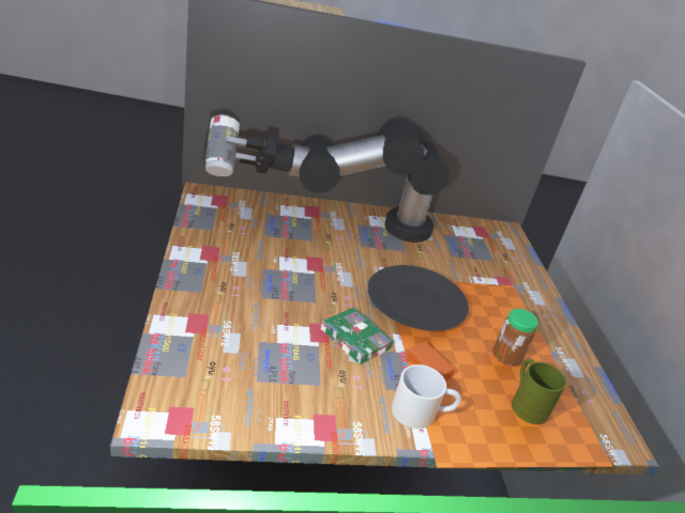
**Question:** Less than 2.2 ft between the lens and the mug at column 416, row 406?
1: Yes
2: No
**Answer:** 2

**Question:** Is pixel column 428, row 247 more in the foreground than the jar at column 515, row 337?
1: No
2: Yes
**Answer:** 1

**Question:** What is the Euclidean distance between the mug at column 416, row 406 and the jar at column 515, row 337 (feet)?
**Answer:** 1 ft.

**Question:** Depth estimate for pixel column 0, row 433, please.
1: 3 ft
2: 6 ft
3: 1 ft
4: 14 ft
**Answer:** 2

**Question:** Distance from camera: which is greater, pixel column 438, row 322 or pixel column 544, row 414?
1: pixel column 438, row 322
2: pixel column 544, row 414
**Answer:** 1

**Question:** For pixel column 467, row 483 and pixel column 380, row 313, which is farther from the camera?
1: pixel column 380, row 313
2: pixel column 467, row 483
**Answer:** 2

